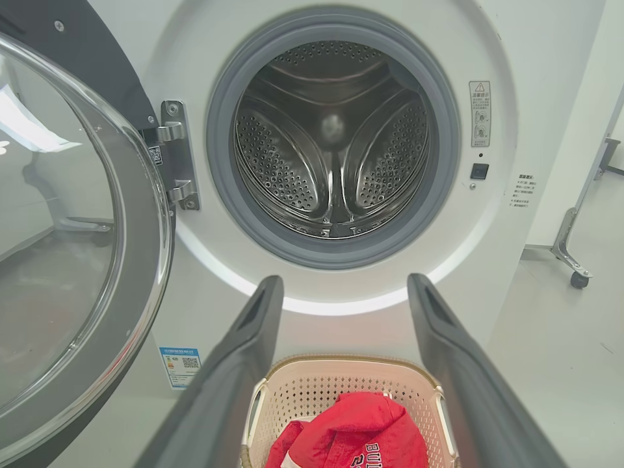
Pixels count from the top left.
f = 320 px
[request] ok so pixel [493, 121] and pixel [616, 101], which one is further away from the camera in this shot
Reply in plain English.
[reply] Ranking pixel [493, 121] and pixel [616, 101] by depth, the farther comes out as pixel [616, 101].
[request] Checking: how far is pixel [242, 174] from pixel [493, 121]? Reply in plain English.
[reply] The direct distance between pixel [242, 174] and pixel [493, 121] works out to 0.324 m.
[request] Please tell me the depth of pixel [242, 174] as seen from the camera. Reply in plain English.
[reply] The range from the camera to pixel [242, 174] is 0.439 m.
